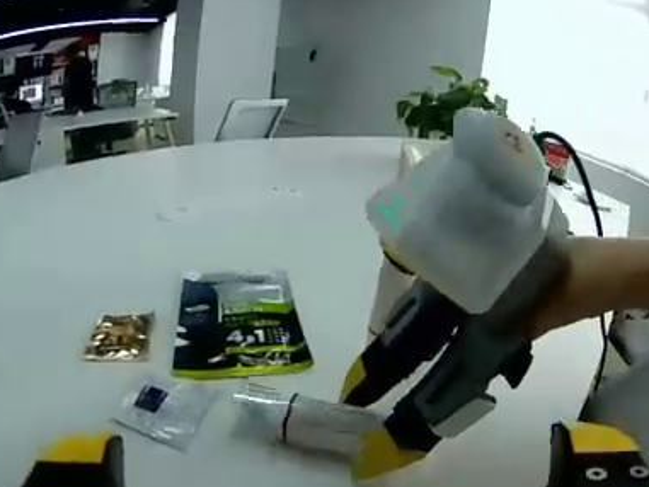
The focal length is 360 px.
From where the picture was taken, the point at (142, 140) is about 3.1 m away.
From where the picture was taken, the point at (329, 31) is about 3.1 m away.
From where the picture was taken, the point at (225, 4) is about 2.3 m away.
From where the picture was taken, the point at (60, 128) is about 1.7 m away.
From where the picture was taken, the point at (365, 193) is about 0.8 m away.
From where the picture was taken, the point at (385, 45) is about 2.7 m away.
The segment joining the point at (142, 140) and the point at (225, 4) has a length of 1.5 m.
